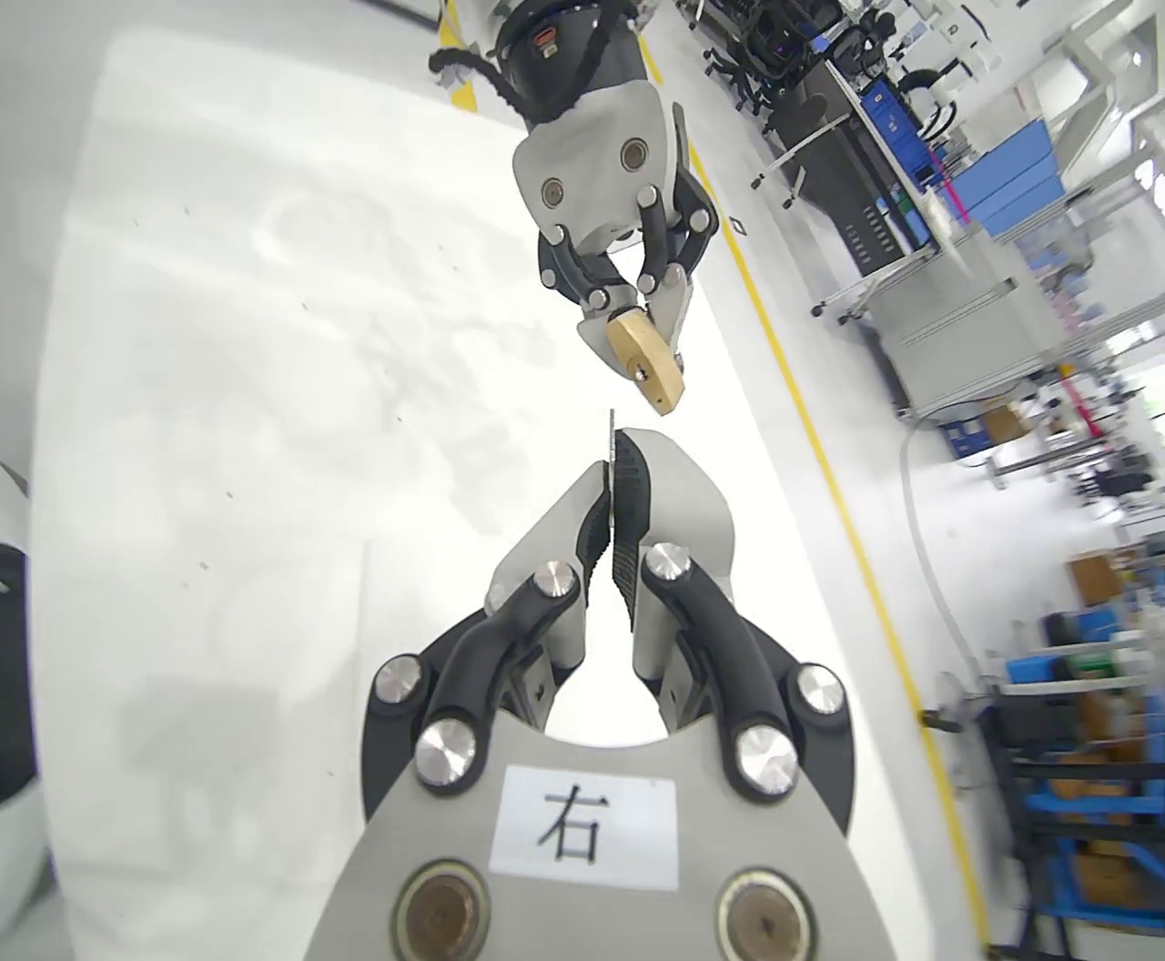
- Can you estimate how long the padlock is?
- 4.8 cm
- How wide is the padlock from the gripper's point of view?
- 2.5 cm
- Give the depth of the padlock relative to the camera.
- 19.8 cm
